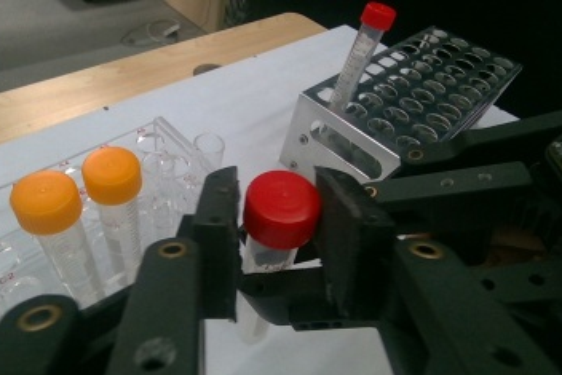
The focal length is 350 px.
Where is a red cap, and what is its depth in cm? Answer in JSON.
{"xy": [281, 209], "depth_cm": 9.6}
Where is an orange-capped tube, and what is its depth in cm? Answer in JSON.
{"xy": [45, 193], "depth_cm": 11.5}
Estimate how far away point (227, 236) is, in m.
0.077
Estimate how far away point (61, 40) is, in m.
1.702
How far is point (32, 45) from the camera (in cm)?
164.0
